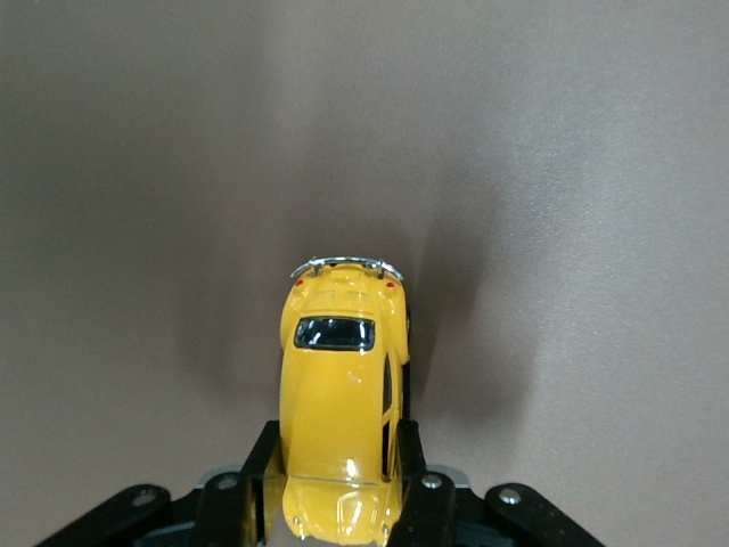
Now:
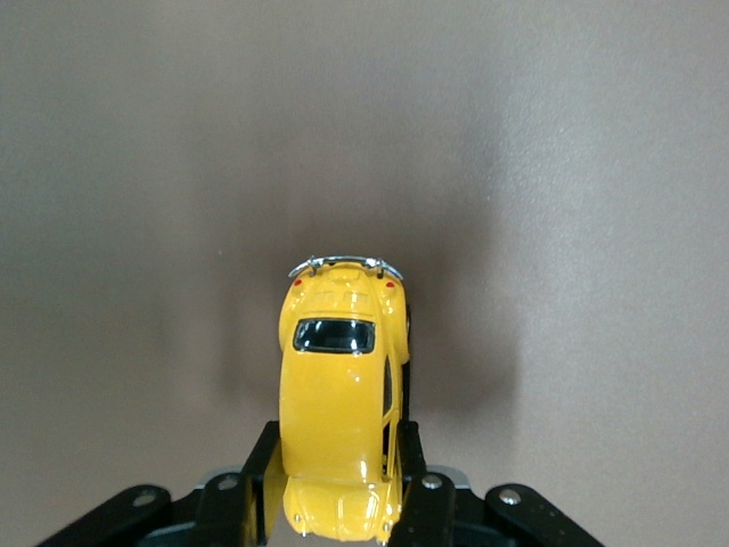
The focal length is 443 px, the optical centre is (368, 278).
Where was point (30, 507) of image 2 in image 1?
[31, 247]
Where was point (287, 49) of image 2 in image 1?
out of view
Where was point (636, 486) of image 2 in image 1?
[708, 306]
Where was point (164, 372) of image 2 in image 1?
[212, 106]
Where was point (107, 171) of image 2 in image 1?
out of view
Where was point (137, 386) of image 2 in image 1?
[178, 120]
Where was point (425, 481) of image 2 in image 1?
on the gripper
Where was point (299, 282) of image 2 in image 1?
moved
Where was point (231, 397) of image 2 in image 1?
[281, 144]
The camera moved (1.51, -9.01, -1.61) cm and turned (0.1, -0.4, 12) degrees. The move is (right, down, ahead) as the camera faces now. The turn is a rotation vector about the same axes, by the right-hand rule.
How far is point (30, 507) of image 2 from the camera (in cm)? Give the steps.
Match in image 1: (31, 247)
Lens distortion: small
With the camera's turn undone = (31, 247) rotated by (-0.1, 0.4, -12) degrees = (37, 318)
Shift in y = 318 - 507 = -189 px
Pixels from centre = 318 - 278 = 40 px
Depth = (focal length · move down - pixels from centre · move ahead) / shift = (443 · (-9.01) - 40 · (-1.61)) / (-189) = (-3991.43 - (-64.4)) / (-189) = -3927.03 / (-189) = 20.8 cm
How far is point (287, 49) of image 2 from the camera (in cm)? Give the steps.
Match in image 1: out of view, so can't triangulate
Depth by eye ≈ 15.4 cm
